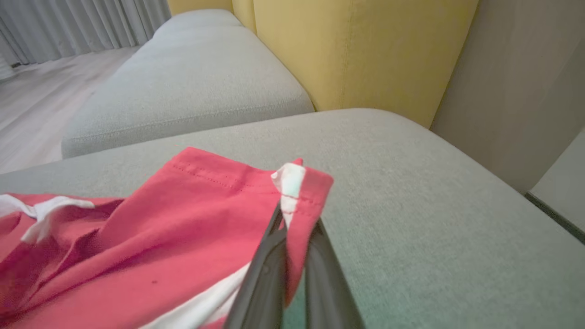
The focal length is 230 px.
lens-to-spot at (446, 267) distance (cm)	17
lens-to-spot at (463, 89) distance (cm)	51
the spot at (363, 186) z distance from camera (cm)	24
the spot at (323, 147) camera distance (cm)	30
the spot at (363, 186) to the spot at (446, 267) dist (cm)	10
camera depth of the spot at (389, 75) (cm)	46
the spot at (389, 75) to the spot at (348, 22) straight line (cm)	13
